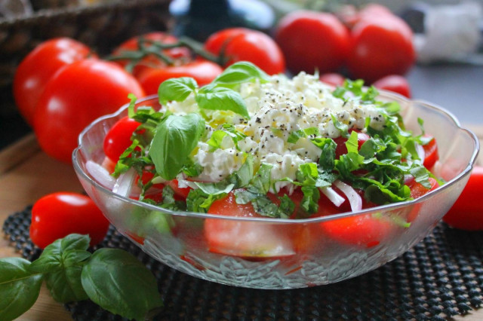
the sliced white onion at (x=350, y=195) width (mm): 6
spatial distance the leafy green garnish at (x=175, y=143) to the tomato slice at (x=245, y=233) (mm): 67
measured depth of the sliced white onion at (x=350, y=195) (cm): 42.6
